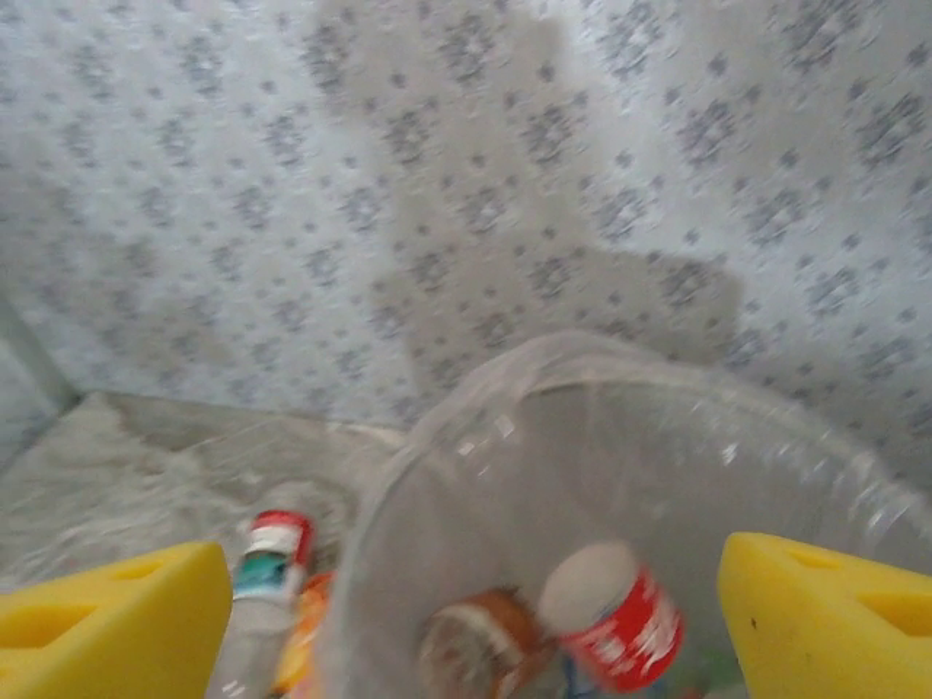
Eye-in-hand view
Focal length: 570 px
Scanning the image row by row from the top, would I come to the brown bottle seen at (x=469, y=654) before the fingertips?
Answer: No.
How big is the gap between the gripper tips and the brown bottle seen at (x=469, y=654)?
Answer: The distance from the fingertips to the brown bottle seen at (x=469, y=654) is 25.6 cm.
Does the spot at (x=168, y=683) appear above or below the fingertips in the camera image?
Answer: The spot at (x=168, y=683) appears below the fingertips in the camera image.
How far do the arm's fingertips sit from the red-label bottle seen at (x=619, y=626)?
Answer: Distance from the claw tips to the red-label bottle seen at (x=619, y=626) is estimated at 23.0 cm.
